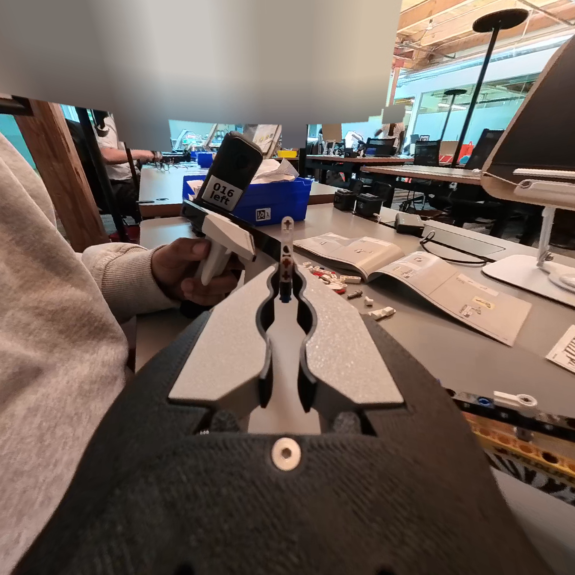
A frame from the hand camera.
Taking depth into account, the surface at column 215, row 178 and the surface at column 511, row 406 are 304 mm apart.
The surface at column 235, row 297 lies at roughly 103 mm from the camera.
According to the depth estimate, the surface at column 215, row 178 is 268 mm from the camera.
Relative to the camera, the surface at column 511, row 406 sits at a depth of 123 mm.
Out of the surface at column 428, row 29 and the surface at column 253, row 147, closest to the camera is the surface at column 253, row 147.
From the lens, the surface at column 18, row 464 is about 128 mm away.
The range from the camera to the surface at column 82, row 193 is 1457 mm.
